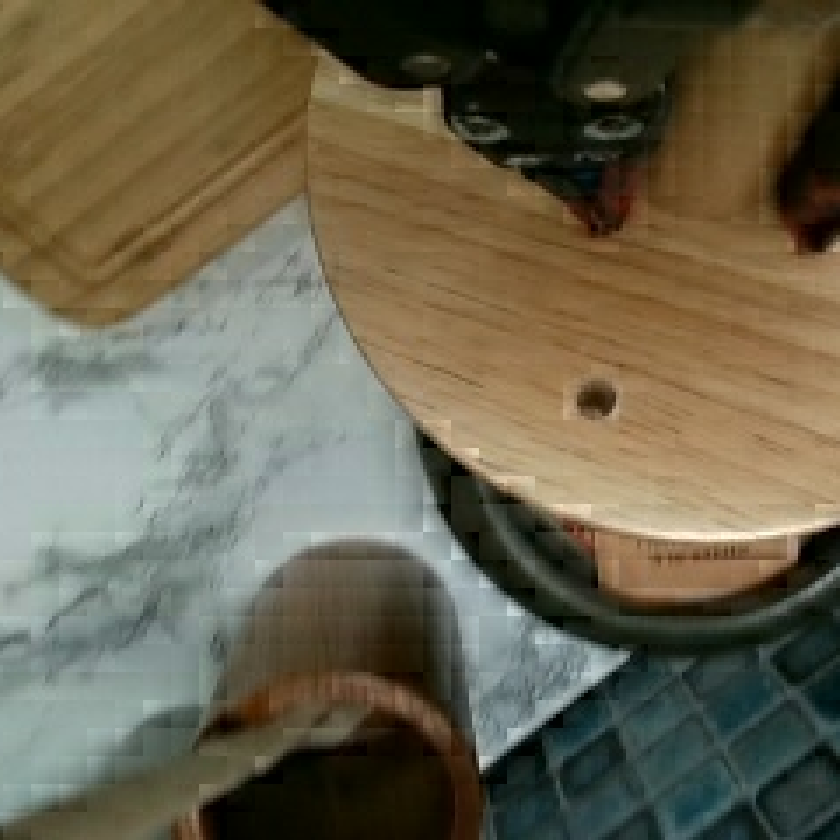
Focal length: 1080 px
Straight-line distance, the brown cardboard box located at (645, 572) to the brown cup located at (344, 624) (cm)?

It's about 10.0 cm.

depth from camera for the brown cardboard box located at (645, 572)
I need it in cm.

That's 33.4 cm.

